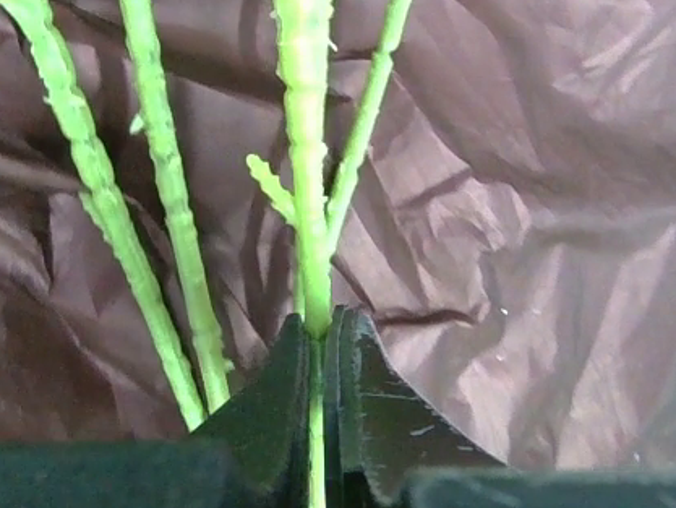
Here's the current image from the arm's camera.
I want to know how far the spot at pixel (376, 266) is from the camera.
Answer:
18.5 cm
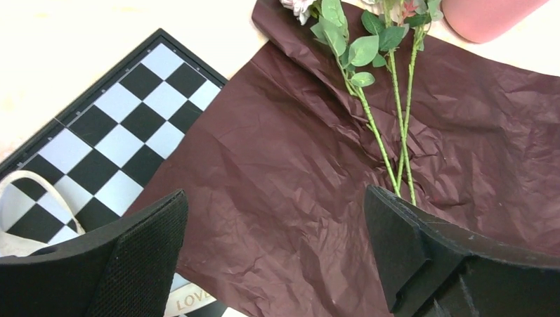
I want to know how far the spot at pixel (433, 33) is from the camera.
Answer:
50.6 cm
